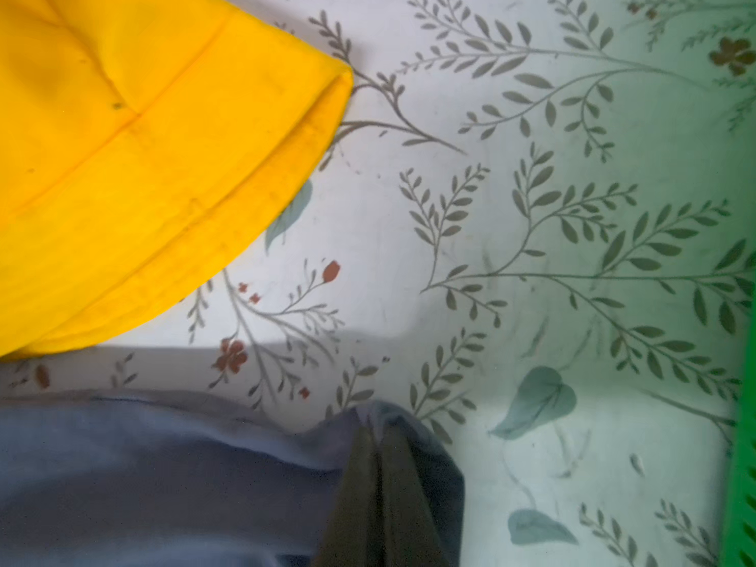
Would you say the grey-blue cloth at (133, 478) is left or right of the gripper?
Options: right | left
left
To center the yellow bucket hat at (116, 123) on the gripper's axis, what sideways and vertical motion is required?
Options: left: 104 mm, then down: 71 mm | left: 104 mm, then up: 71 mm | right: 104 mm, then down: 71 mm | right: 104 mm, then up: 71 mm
left: 104 mm, then up: 71 mm
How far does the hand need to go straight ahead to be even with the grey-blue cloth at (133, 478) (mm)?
22 mm
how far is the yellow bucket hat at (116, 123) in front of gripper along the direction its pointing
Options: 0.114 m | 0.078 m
0.078 m
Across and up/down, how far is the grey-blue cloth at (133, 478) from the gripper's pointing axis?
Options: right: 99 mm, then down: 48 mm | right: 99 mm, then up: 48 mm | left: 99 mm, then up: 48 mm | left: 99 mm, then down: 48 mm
left: 99 mm, then down: 48 mm
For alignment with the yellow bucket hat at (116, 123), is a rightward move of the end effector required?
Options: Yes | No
No
